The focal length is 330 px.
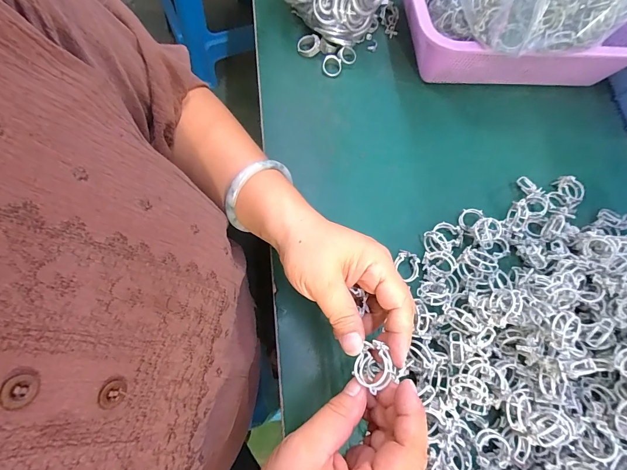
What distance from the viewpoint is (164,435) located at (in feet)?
0.59

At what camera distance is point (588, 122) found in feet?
1.43

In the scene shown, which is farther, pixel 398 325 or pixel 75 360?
pixel 398 325

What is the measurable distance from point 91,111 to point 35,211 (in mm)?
60

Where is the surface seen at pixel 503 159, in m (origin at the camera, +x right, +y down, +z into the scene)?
(0.228, -0.091, 0.401)

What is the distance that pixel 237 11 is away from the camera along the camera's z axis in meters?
1.36

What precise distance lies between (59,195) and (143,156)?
0.181 feet

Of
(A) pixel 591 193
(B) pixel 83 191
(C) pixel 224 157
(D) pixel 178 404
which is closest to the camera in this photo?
(B) pixel 83 191

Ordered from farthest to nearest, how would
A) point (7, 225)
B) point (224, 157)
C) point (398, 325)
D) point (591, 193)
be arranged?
1. point (591, 193)
2. point (224, 157)
3. point (398, 325)
4. point (7, 225)

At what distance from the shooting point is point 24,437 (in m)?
0.13

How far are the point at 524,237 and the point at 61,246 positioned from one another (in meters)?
0.39

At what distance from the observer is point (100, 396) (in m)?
0.16

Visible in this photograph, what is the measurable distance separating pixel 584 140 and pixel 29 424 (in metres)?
0.57

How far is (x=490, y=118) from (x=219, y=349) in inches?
16.15

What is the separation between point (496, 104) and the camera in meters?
0.43

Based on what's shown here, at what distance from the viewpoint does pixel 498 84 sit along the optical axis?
17.12 inches

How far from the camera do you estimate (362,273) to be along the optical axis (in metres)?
0.23

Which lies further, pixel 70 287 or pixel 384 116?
pixel 384 116

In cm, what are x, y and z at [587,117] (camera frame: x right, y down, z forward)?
(35.9, -15.4, 43.7)

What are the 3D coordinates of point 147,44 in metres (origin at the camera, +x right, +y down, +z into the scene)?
(-0.127, -0.146, 0.255)

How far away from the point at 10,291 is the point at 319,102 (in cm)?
34.5

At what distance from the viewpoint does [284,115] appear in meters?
0.39

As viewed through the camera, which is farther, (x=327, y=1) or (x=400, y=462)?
(x=327, y=1)
